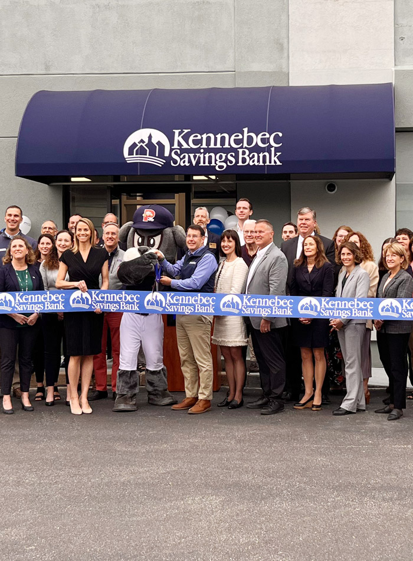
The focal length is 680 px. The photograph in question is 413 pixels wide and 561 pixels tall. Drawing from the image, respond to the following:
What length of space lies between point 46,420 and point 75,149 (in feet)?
15.9

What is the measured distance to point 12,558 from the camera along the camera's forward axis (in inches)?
163

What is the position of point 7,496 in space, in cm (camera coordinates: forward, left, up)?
(523, 153, -166)

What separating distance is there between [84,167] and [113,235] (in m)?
2.41

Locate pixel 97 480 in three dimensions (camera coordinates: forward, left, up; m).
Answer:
(5.53, 0.89, -1.63)

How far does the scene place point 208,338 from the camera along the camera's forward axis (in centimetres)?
815

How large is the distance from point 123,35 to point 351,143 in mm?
4735

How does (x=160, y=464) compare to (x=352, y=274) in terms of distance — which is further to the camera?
(x=352, y=274)

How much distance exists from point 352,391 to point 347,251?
5.34 ft

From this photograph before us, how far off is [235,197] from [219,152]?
1.57m

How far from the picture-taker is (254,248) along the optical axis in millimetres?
8859

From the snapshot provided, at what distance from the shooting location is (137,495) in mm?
5172

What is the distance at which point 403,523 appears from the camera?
4.62 meters

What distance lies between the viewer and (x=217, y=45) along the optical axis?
471 inches

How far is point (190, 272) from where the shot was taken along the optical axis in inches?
317

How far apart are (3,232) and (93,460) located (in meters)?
5.13

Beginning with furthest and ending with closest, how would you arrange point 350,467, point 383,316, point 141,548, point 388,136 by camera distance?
point 388,136 → point 383,316 → point 350,467 → point 141,548

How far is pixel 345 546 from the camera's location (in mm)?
4266

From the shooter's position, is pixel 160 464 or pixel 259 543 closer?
pixel 259 543

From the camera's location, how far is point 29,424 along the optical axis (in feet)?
24.5

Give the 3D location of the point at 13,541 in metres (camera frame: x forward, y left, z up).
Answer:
(4.39, 1.25, -1.69)

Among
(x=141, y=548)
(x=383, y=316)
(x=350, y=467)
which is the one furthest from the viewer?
(x=383, y=316)
